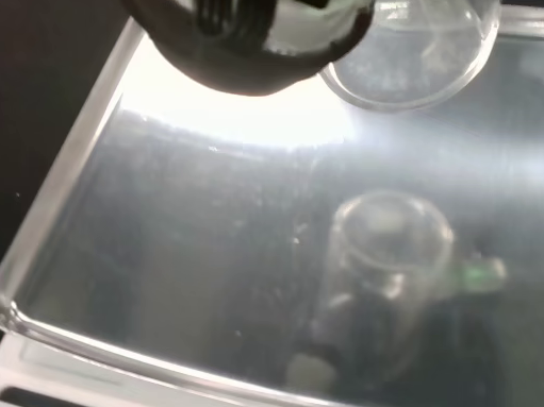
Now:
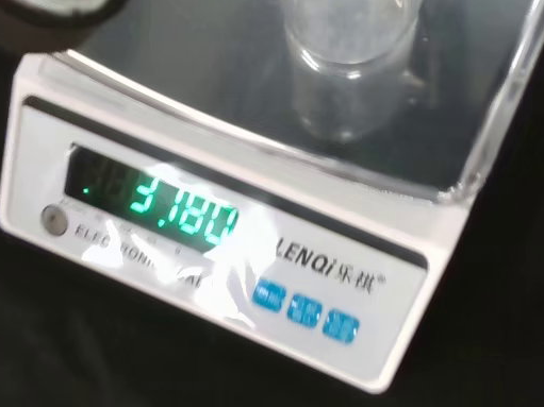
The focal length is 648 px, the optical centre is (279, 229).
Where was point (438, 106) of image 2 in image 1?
[519, 330]
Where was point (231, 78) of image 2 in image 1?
[255, 328]
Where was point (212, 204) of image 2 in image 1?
out of view
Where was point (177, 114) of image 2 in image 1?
[192, 382]
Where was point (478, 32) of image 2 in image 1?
[540, 239]
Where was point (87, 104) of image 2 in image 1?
[77, 388]
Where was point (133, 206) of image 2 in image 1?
out of view
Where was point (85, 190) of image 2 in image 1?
out of view
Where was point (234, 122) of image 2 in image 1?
[266, 383]
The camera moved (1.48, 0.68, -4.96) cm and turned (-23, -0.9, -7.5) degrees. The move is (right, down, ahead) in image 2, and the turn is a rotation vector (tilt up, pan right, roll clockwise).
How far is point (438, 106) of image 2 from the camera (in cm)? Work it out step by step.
Match in image 1: (519, 330)
Lens distortion: small
Corrected for the turn = (519, 330) rotated by (23, 0.9, 7.5) degrees = (535, 99)
Disparity in x = 535 - 438 = 97 px
Pixels from centre = 535 - 279 = 256 px
Depth = (focal length * move right - pixels from centre * move ahead) / disparity = (648 * 1.48 - 256 * (-4.96)) / 97 = (959.04 - (-1269.76)) / 97 = 2228.8 / 97 = 23.0 cm
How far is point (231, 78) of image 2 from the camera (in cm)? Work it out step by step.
Match in image 1: (255, 328)
Lens distortion: small
Corrected for the turn = (255, 328) rotated by (23, 0.9, 7.5) degrees = (269, 61)
Disparity in x = 269 - 231 = 38 px
Pixels from centre = 269 - 279 = -10 px
Depth = (focal length * move right - pixels from centre * move ahead) / disparity = (648 * 1.48 - (-10) * (-4.96)) / 38 = (959.04 - 49.6) / 38 = 909.44 / 38 = 23.9 cm
